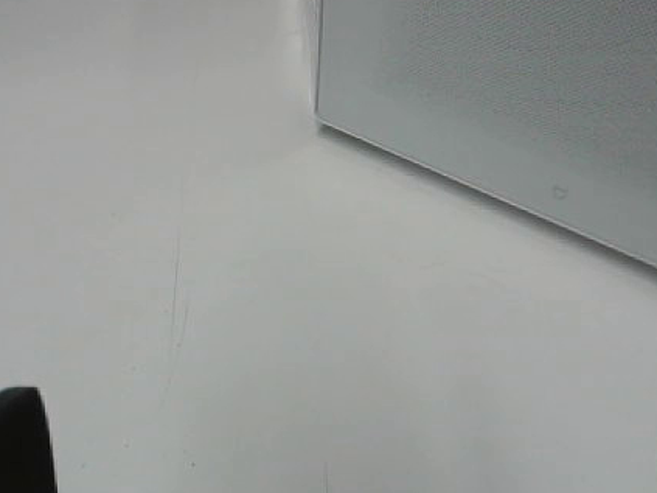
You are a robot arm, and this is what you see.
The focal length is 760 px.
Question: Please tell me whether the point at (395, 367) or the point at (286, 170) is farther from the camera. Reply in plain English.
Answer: Between the point at (395, 367) and the point at (286, 170), the more distant from the lens is the point at (286, 170).

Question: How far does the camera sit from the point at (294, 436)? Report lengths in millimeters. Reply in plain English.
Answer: From the lens, the point at (294, 436) is about 416 millimeters away.

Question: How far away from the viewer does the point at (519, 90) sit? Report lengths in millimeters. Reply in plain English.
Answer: The estimated depth of the point at (519, 90) from the camera is 427 millimeters.

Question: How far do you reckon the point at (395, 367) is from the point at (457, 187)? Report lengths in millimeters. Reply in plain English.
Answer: The Euclidean distance from the point at (395, 367) to the point at (457, 187) measures 151 millimeters.

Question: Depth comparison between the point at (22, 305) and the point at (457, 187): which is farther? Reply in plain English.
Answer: Comparing how far the point at (22, 305) and the point at (457, 187) are from the camera, the farther is the point at (457, 187).

